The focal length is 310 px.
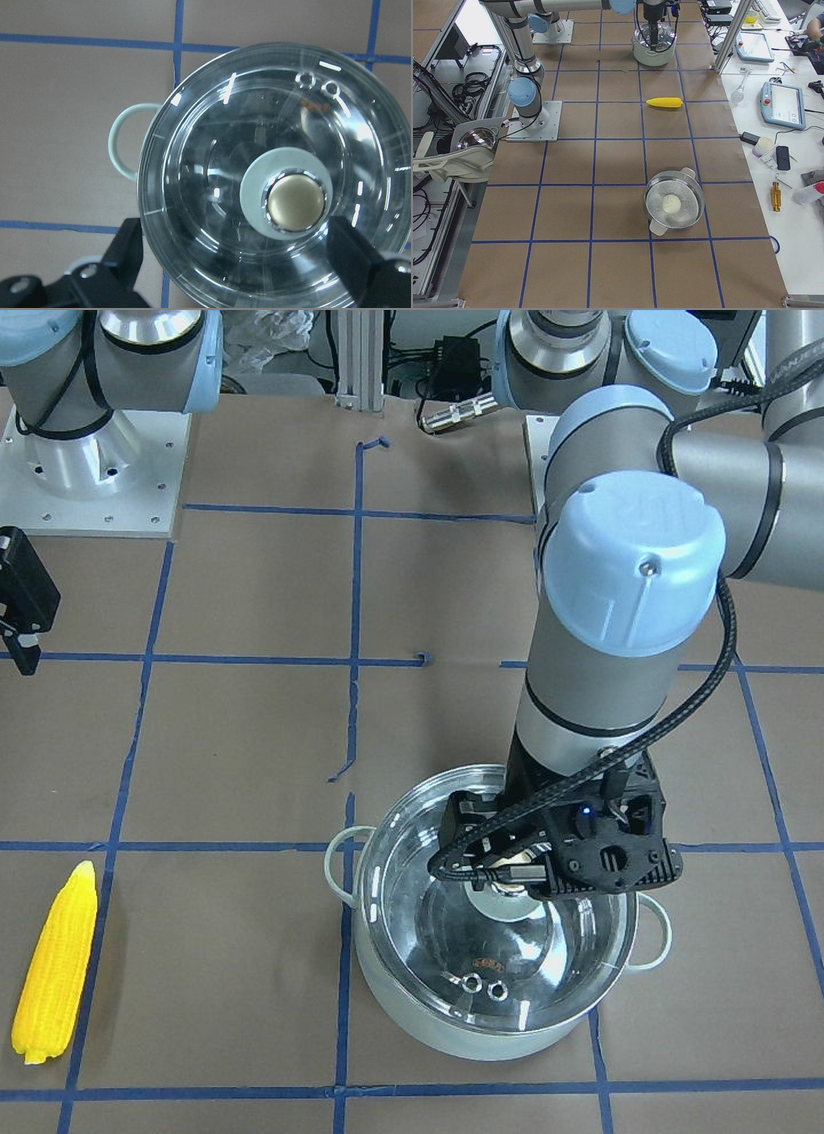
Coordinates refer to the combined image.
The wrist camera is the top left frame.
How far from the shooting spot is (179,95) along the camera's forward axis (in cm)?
26.1

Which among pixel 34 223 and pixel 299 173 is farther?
pixel 34 223

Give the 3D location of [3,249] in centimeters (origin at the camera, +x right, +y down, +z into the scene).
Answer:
(-26.9, 12.8, 41.5)

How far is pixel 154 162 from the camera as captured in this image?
0.867ft

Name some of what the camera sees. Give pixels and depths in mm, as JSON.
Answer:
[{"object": "knob", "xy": [296, 201], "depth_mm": 202}]

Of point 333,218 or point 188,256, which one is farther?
point 188,256

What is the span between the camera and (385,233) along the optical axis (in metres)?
0.273

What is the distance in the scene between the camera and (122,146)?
0.400 meters

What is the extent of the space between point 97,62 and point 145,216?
228 mm

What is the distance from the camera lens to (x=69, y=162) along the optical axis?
0.403 meters

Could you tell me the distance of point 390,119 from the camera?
0.258 metres

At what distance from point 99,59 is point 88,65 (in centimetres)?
1.6

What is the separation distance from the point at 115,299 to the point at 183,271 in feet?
0.655

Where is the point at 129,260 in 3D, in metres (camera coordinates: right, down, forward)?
(-0.030, 0.042, 0.124)

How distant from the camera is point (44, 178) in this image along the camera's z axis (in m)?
0.406

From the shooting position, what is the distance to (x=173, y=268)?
268mm

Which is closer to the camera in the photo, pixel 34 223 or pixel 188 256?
pixel 188 256
